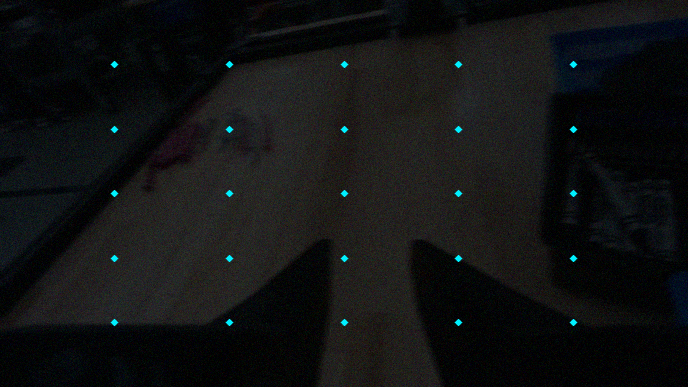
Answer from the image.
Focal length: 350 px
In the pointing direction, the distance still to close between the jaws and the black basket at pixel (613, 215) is 0.108 m.
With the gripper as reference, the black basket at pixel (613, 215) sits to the right.
